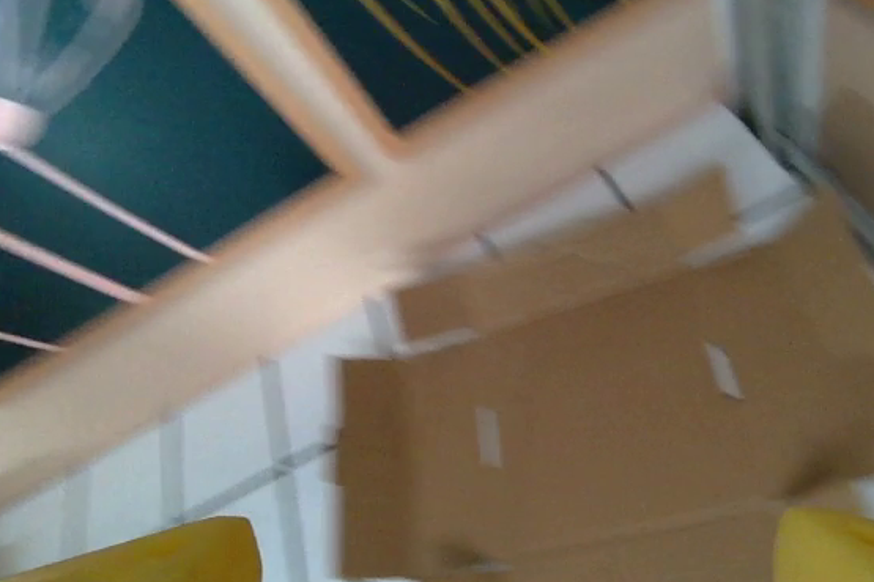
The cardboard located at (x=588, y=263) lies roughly 33.2 cm from the fingertips.
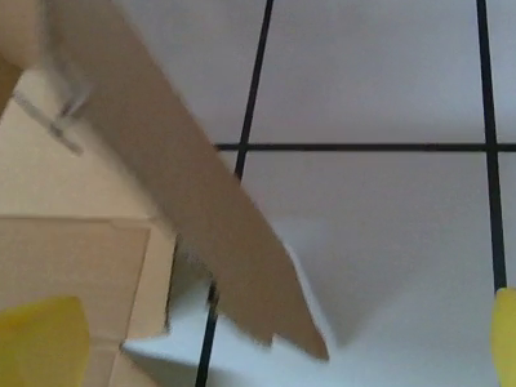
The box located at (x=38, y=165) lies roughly 19.5 cm from the fingertips.
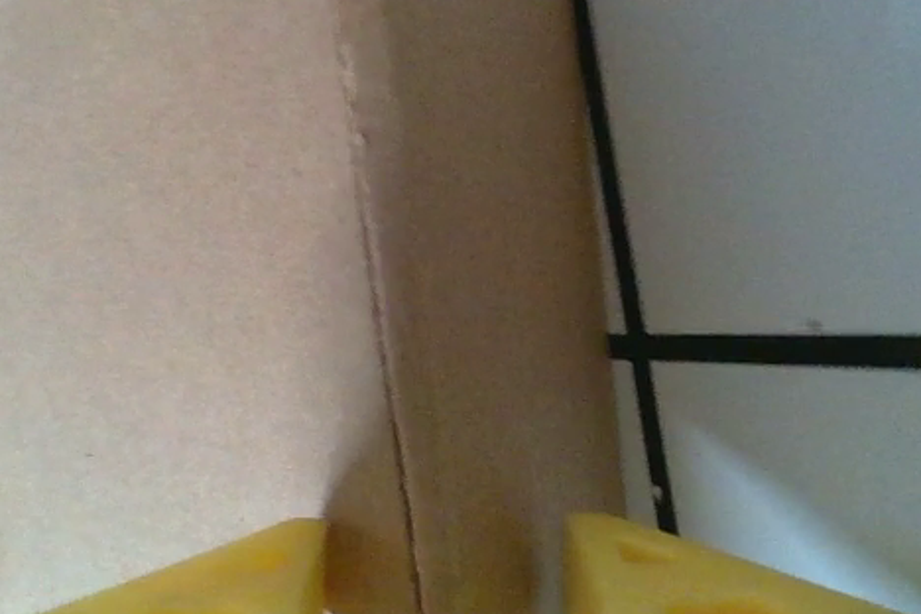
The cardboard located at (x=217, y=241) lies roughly 4.7 cm from the fingertips.
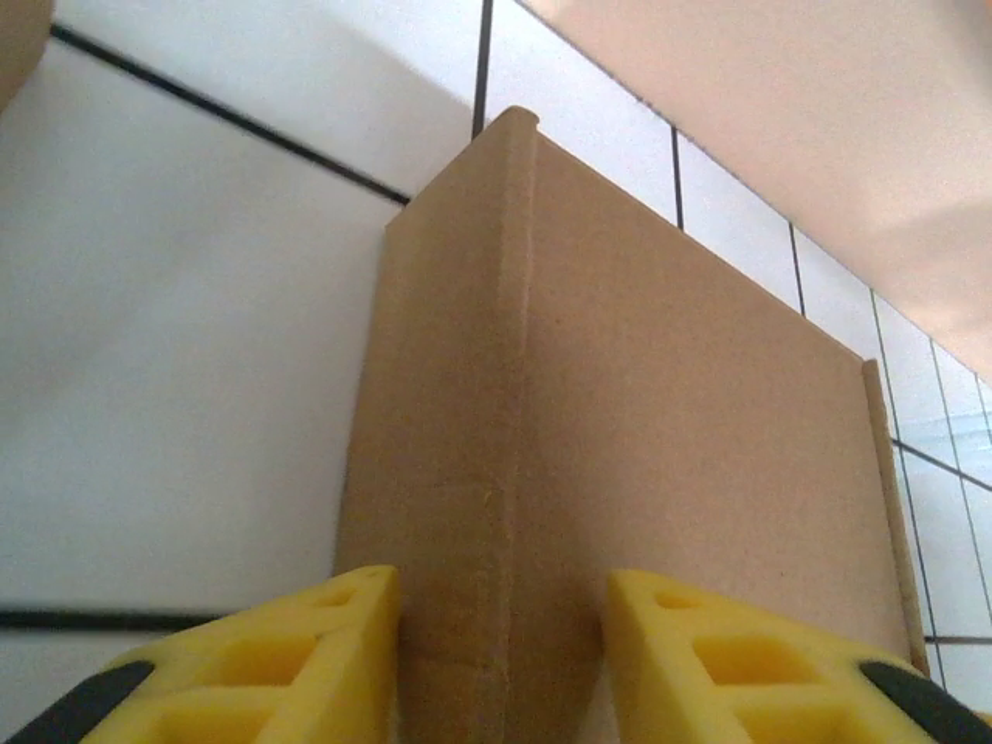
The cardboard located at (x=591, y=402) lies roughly 3.6 cm from the fingertips.
